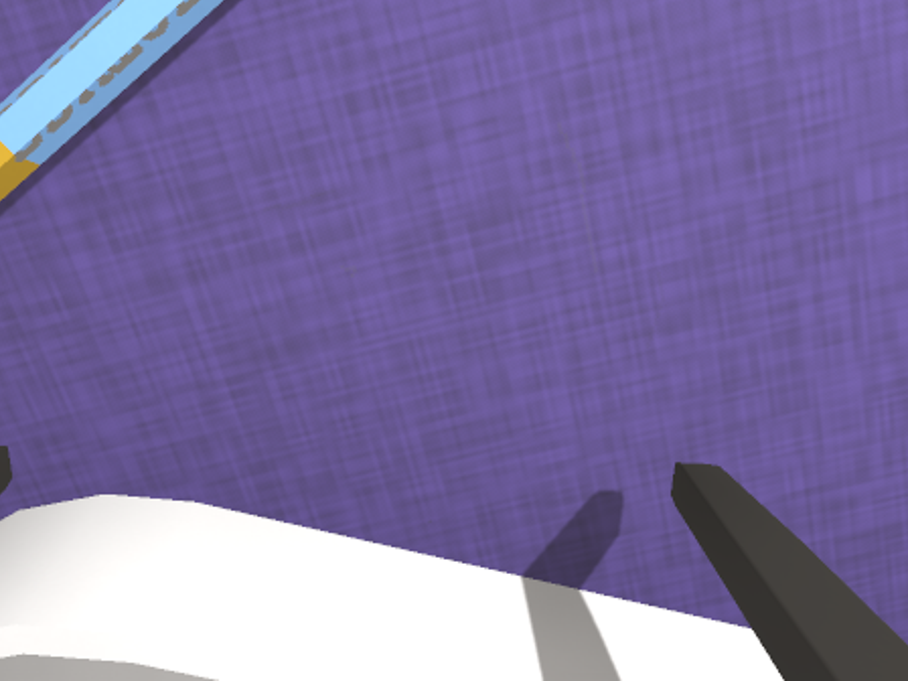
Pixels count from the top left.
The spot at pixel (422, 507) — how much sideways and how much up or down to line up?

1.2 centimetres right / 1.2 centimetres down

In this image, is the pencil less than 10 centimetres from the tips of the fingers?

yes

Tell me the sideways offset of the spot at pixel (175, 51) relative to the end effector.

2.1 centimetres left

